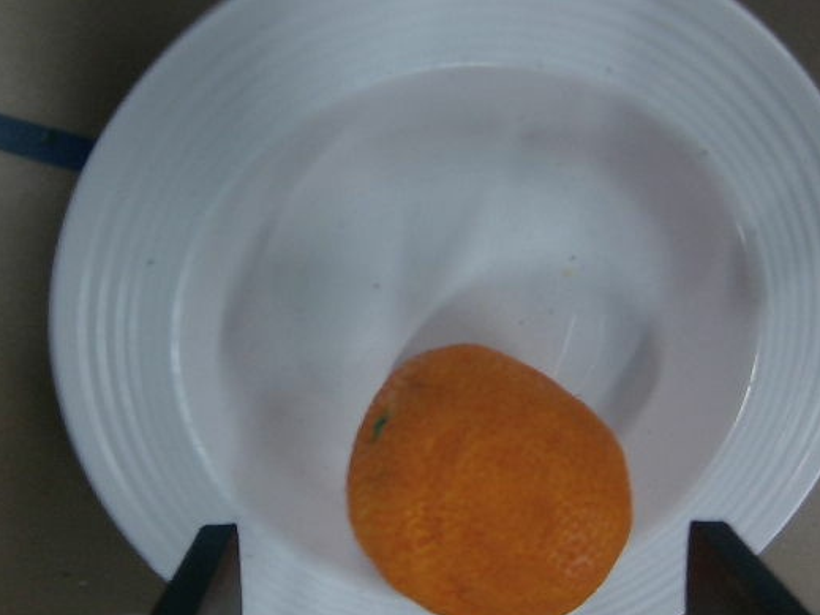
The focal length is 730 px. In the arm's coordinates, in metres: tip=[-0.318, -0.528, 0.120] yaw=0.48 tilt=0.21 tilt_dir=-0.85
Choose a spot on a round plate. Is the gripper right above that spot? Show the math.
Round plate: at (501, 133)
Going straight down, the gripper lands at: (432, 417)
Error right in the image ~ 0.026 m
Error up in the image ~ 0.077 m
Image right, in the arm's axes = (cos(yaw), sin(yaw)) = (cos(0.48), sin(0.48)) = (0.887, 0.462)
Image up, in the arm's axes = (-sin(yaw), cos(yaw)) = (-0.462, 0.887)
Move = error right * image right + error up * image up = 0.026 * (0.887, 0.462) + 0.077 * (-0.462, 0.887) = (-0.013, 0.080) m
Goal = tip + move = (-0.318, -0.528) + (-0.013, 0.080) = (-0.331, -0.448) m
Length of the move = sqrt((-0.013)**2 + 0.080**2) = 0.081 m
Lined up (within 0.02 m)? 0.081 >= 0.02, so no
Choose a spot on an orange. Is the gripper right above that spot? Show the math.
Orange: at (487, 482)
Going straight down, the gripper lands at: (432, 417)
Error right in the image ~ 0.014 m
Error up in the image ~ -0.015 m
Image right, in the arm's axes = (cos(yaw), sin(yaw)) = (cos(0.48), sin(0.48)) = (0.887, 0.462)
Image up, in the arm's axes = (-sin(yaw), cos(yaw)) = (-0.462, 0.887)
Move = error right * image right + error up * image up = 0.014 * (0.887, 0.462) + (-0.015) * (-0.462, 0.887) = (0.019, -0.007) m
Goal = tip + move = (-0.318, -0.528) + (0.019, -0.007) = (-0.299, -0.535) m
Length of the move = sqrt(0.019**2 + (-0.007)**2) = 0.02025 m
Lined up (within 0.02 m)? 0.02025 >= 0.02, so no
